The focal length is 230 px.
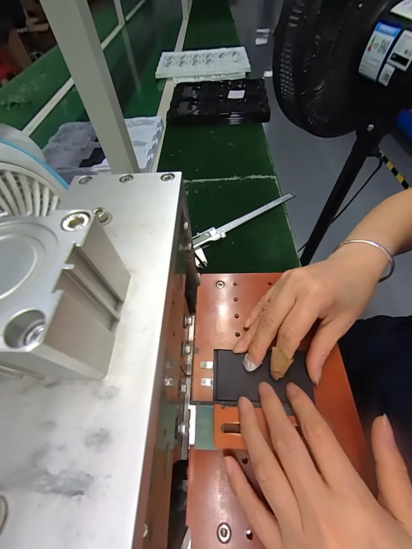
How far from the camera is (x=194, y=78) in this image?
923 millimetres

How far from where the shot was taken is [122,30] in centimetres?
154.3

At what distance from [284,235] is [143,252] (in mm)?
383

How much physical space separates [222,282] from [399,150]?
1.971 metres

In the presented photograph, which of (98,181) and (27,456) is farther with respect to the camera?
(98,181)

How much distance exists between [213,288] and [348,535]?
20.2 centimetres

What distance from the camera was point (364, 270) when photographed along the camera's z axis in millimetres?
210

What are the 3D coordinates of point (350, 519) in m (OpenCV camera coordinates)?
(0.079, 0.134, 0.125)

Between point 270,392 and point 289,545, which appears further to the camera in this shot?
point 270,392

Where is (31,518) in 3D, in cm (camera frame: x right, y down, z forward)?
(-5.3, 7.4, 7.0)

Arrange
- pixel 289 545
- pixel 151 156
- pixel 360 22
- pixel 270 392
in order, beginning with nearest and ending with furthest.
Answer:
1. pixel 289 545
2. pixel 270 392
3. pixel 360 22
4. pixel 151 156

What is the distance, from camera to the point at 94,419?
3.29 inches

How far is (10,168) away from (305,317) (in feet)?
1.122

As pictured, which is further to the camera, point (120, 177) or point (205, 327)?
point (205, 327)

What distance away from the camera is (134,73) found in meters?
1.842

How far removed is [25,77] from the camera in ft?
3.253

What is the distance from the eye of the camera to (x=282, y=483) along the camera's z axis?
14.2 centimetres

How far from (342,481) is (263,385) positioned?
7.4cm

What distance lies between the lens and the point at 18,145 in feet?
0.910

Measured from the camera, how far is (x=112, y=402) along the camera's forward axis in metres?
0.086

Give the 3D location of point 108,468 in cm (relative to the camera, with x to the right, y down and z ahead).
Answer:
(-3.2, 6.3, 7.5)

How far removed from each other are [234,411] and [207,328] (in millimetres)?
79

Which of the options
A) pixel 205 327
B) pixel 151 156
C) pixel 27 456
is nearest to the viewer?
pixel 27 456
